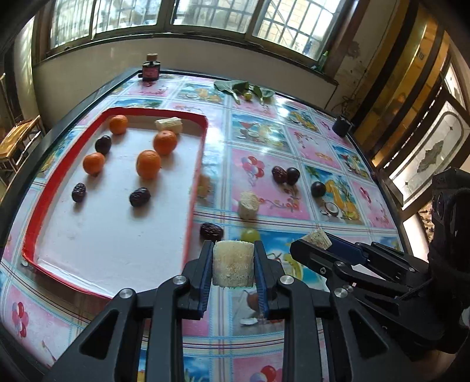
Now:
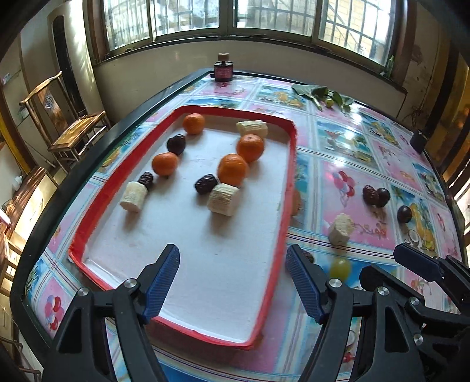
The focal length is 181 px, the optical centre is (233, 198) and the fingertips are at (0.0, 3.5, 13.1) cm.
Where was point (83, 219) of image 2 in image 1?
[30, 222]
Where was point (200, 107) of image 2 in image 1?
[124, 108]
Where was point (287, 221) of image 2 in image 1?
[195, 202]
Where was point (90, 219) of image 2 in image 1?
[36, 221]
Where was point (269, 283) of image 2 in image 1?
[184, 255]
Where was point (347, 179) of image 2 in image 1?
[256, 163]
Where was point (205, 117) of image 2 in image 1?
[128, 117]
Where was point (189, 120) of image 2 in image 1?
[114, 122]
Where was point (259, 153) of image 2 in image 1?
[172, 146]
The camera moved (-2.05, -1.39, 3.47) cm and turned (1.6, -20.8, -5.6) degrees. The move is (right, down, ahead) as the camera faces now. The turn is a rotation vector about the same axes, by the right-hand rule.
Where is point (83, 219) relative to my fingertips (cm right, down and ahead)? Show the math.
Same point in image 1: (30, 222)
Lens distortion: too large to triangulate
Estimated depth ≈ 14.9 cm
Right of the camera ≈ -16.5 cm
Down from the camera ≈ 2.3 cm
Offset = (right, down, depth) − fingertips = (-16.5, 2.3, 14.9) − (0.0, 3.5, 13.1) = (-16.5, -1.2, 1.8) cm
Would closing now pinch that exact spot? no
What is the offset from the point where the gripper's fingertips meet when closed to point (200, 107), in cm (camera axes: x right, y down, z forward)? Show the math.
Same point in image 1: (124, 108)
Lens distortion: too large to triangulate
Estimated depth ≈ 28.1 cm
Right of the camera ≈ -5.6 cm
Down from the camera ≈ -15.8 cm
Offset = (right, down, depth) − fingertips = (-5.6, -15.8, 28.1) − (0.0, 3.5, 13.1) = (-5.6, -19.3, 15.0) cm
Would closing now pinch that exact spot? no
